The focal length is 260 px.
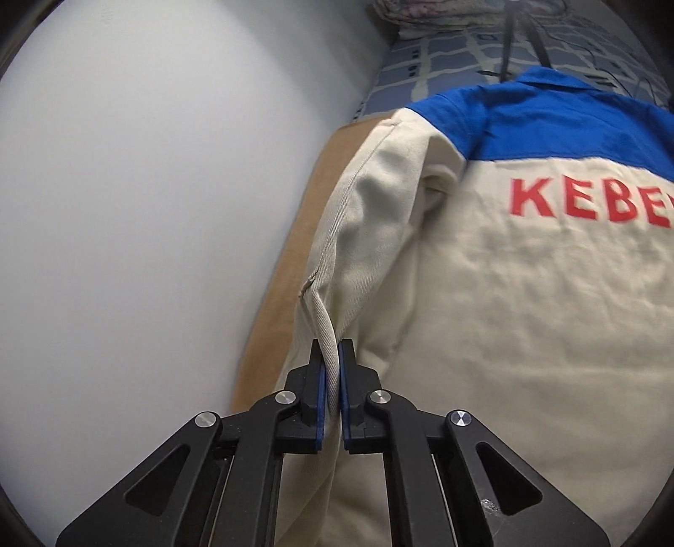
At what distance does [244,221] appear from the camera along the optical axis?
1.064 feet

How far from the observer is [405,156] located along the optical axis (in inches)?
6.24

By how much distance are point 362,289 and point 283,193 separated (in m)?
0.286

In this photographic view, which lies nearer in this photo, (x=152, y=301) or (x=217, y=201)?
(x=152, y=301)

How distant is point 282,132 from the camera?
0.356 m

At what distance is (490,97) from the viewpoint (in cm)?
22.8

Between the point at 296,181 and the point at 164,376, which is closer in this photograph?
the point at 164,376

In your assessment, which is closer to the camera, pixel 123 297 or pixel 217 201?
pixel 123 297

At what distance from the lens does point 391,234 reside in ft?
0.495

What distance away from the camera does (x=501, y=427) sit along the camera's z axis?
122 millimetres

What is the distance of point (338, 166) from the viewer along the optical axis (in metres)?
0.372

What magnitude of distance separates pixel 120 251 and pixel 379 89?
0.602 m

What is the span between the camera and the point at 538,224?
0.566 ft

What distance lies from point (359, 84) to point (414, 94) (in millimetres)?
193

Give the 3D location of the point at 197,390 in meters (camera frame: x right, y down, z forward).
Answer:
(-0.173, 0.140, 0.276)

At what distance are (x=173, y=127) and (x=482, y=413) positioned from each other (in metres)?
0.406

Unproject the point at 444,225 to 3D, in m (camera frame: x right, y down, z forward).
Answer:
(0.108, -0.053, 0.234)

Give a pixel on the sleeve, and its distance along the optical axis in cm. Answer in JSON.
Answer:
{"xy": [358, 236], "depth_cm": 14.6}
